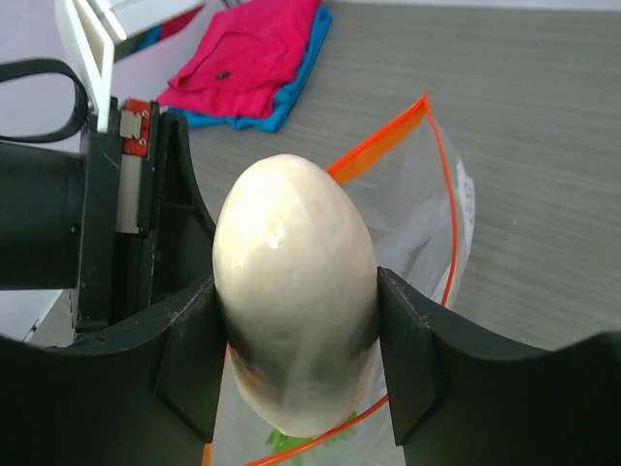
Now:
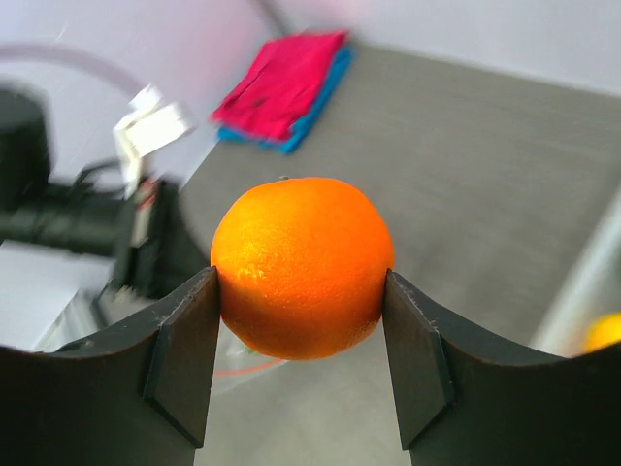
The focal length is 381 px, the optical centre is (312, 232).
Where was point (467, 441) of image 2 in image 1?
on the gripper
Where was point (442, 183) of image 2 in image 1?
[494, 131]
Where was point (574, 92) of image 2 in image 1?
out of view
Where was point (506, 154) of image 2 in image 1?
[565, 87]
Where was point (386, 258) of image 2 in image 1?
moved
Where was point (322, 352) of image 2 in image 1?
moved
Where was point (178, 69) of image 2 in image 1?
hidden
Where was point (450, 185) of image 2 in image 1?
[506, 131]
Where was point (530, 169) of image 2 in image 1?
[602, 97]
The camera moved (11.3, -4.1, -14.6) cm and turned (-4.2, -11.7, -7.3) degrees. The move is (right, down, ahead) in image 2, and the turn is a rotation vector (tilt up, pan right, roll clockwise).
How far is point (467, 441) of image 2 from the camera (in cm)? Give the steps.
Same point in image 1: it moves with the camera, so can't triangulate
Depth: about 7.2 cm
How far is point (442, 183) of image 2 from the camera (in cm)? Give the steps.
Same point in image 1: (494, 131)
Lens distortion: small
With the camera's turn undone = (494, 131) rotated by (4.2, 11.7, 7.3) degrees = (623, 118)
Parallax in x = 623 - 442 = 181 px
Pixels from centre = 623 - 312 = 311 px
Depth = (focal length * move right - pixels from centre * move ahead) / parallax = (381 * 11.3 - 311 * (-14.6)) / 181 = (4305.3 - (-4540.6)) / 181 = 8845.9 / 181 = 48.9 cm
